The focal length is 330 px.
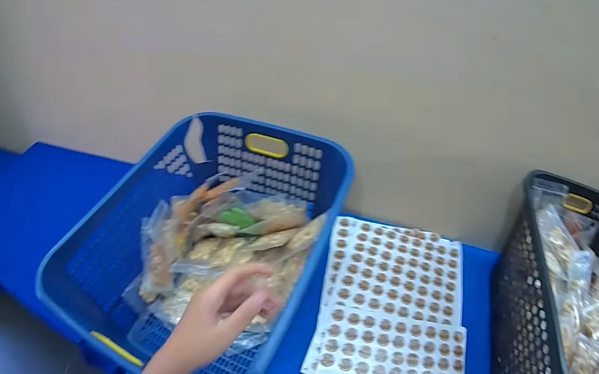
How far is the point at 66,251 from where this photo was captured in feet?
1.640

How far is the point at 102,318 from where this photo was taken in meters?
0.581

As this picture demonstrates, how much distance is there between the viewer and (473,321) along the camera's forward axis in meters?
0.715

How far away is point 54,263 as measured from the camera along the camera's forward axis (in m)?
0.476

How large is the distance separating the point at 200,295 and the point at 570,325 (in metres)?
0.668

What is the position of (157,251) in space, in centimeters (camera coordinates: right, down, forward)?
(-32.6, 14.2, 70.0)

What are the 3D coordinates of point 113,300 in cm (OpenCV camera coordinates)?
(-41.2, 24.2, 61.5)

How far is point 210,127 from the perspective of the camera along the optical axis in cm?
77.7

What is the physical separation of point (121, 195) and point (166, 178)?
0.146m

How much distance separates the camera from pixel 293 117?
2.993 ft

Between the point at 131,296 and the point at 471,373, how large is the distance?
820 millimetres

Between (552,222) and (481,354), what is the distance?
14.14 inches

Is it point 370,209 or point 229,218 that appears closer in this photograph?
point 229,218

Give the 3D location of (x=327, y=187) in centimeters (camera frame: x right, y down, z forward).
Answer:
(6.2, 0.1, 71.9)

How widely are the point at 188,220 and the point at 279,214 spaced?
0.221 metres

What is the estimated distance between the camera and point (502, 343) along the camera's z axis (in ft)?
1.874

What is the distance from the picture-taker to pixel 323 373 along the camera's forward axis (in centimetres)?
62.4

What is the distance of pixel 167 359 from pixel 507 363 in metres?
0.653

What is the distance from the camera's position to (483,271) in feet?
2.854
